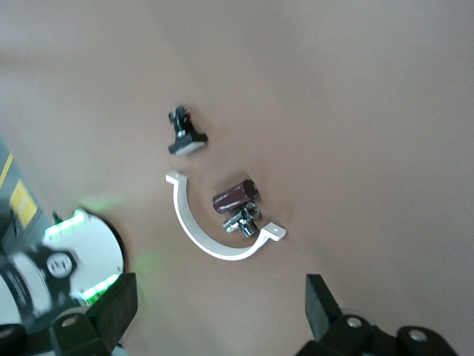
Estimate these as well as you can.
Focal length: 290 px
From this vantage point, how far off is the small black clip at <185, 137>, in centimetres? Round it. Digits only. 39
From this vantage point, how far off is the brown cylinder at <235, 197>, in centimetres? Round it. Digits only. 38
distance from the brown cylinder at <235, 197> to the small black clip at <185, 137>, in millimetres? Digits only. 107
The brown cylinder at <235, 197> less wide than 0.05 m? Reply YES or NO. YES.
